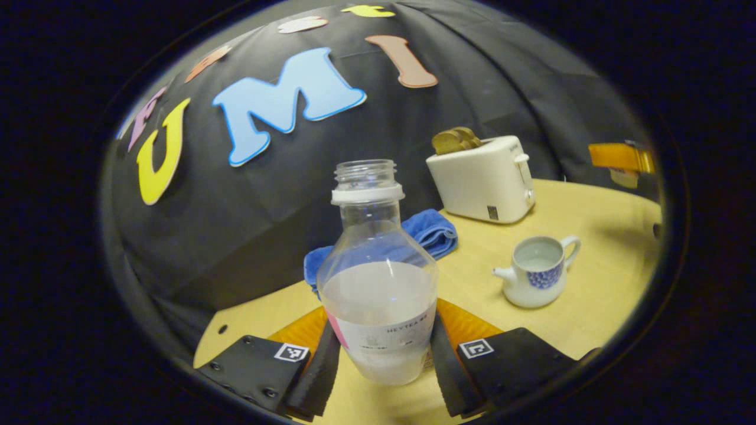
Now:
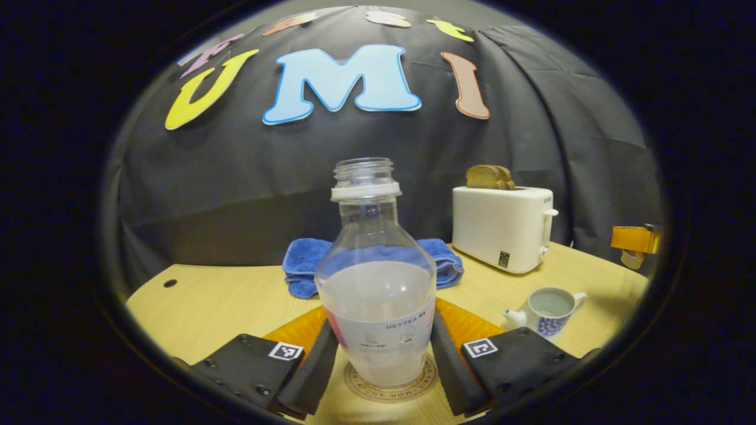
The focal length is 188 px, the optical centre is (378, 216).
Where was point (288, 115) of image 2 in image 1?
[251, 151]
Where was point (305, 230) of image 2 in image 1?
[311, 243]
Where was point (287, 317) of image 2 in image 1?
hidden
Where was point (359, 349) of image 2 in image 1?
moved
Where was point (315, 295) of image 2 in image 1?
hidden
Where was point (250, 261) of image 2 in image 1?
[279, 287]
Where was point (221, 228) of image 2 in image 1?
[241, 269]
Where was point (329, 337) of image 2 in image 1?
on the gripper
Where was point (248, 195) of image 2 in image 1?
[251, 231]
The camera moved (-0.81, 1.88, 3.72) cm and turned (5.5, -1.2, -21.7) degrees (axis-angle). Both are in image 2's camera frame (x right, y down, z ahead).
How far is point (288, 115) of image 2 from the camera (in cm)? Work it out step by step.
Same point in image 1: (251, 151)
Lens distortion: too large to triangulate
Depth: about 33.9 cm
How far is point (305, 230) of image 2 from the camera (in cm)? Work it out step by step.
Same point in image 1: (311, 243)
Lens distortion: small
Corrected for the turn = (311, 243) rotated by (-5.5, 1.2, 21.7) degrees = (306, 235)
Parallax in y = 235 - 230 = 5 px, too small to triangulate
Depth: about 39.7 cm
